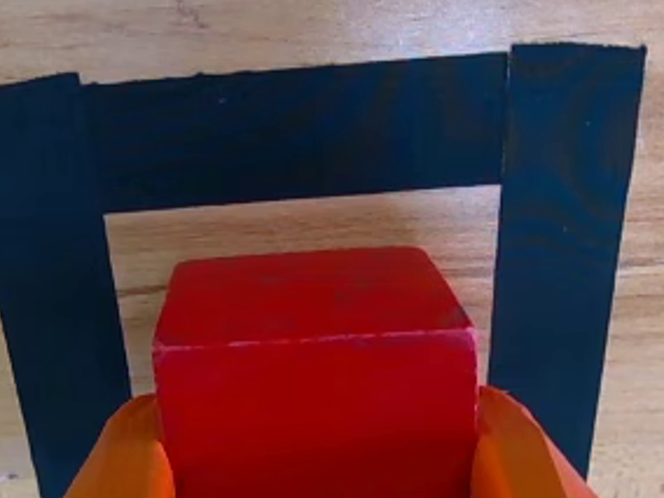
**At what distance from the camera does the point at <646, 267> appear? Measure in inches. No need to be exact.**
6in.

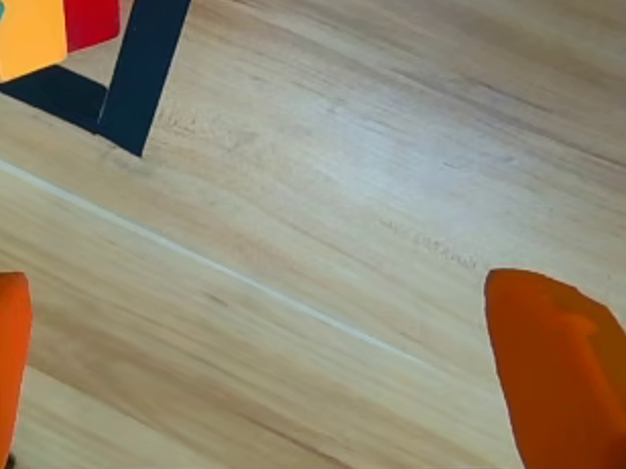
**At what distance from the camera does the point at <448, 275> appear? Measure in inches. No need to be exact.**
11in.

